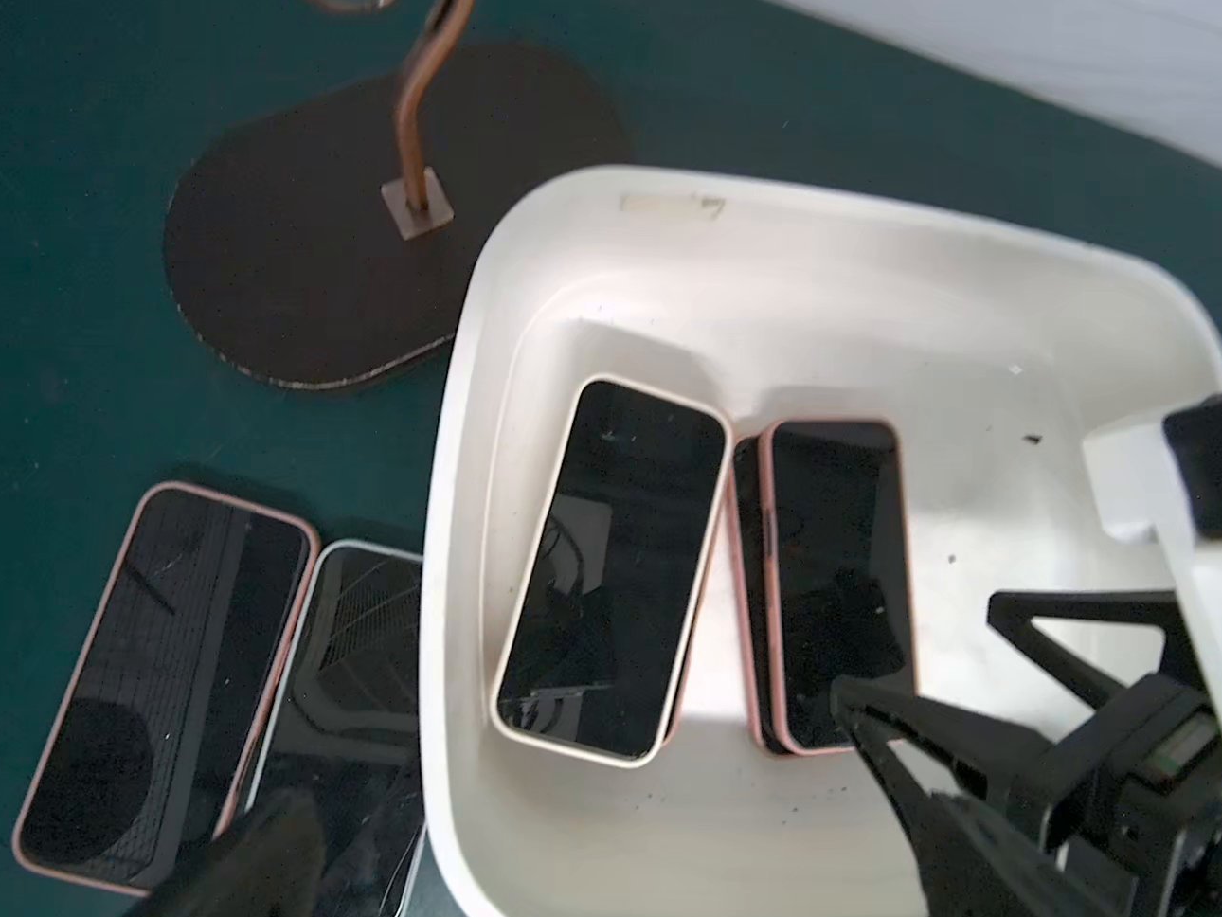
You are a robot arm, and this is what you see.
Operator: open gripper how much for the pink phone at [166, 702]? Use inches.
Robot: 3.1 inches.
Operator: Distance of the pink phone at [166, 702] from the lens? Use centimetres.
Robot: 26.6 centimetres.
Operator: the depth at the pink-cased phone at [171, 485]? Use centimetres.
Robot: 27.4 centimetres.
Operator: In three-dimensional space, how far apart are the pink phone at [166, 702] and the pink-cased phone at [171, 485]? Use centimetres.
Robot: 8.5 centimetres.
